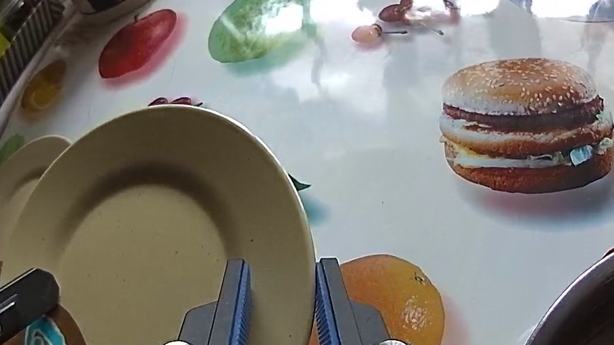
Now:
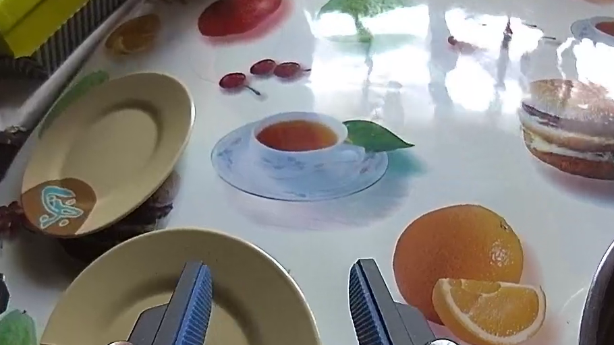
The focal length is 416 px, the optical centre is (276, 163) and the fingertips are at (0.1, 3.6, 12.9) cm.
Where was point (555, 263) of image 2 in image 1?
[486, 319]
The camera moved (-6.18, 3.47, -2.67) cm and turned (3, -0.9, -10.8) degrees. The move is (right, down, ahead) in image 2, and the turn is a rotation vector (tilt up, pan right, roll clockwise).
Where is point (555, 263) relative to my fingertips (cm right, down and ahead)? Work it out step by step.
Same point in image 1: (486, 319)
Lens distortion: noticeable, but triangulation still works here
Corrected for the turn = (486, 319) rotated by (-3, 0.9, 10.8) degrees = (463, 384)
Disparity in y = 384 − 263 = 121 px
Pixels from centre = 384 − 163 = 221 px
Depth = (focal length × move down − pixels from centre × move ahead) / disparity = (416 × 3.47 − 221 × (-2.67)) / 121 = (1443.52 − (-590.07)) / 121 = 2033.59 / 121 = 16.8 cm
Right of the camera ≈ 13.8 cm
Down from the camera ≈ 5.0 cm
Offset = (right, down, depth) − fingertips = (13.8, 5.0, 16.8) − (0.1, 3.6, 12.9) = (13.7, 1.4, 3.9) cm
Would the fingertips close on that exact spot? no
